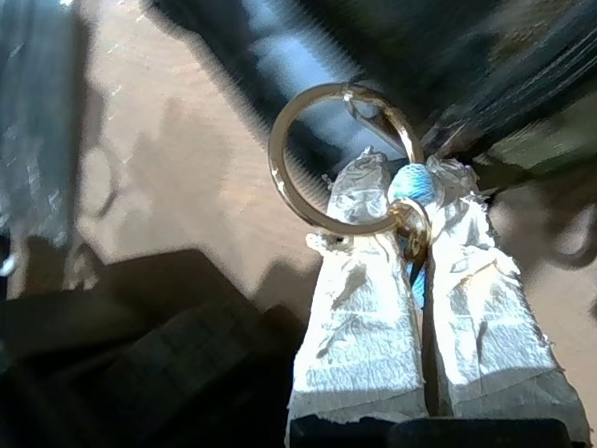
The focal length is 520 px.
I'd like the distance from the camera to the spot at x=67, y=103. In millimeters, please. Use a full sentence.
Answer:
The spot at x=67, y=103 has a depth from the camera of 590 millimeters.
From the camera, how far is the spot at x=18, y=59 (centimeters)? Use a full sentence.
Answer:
The estimated depth of the spot at x=18, y=59 from the camera is 57 centimeters.
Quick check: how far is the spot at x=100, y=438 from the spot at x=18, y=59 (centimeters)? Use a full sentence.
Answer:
Going straight from the spot at x=100, y=438 to the spot at x=18, y=59 covers 43 centimeters.
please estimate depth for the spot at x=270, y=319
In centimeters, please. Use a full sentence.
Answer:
The spot at x=270, y=319 is at a depth of 42 centimeters.
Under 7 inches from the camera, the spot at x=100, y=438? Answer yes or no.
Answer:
no
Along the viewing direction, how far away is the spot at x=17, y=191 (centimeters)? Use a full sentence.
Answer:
In camera coordinates, the spot at x=17, y=191 has a depth of 63 centimeters.
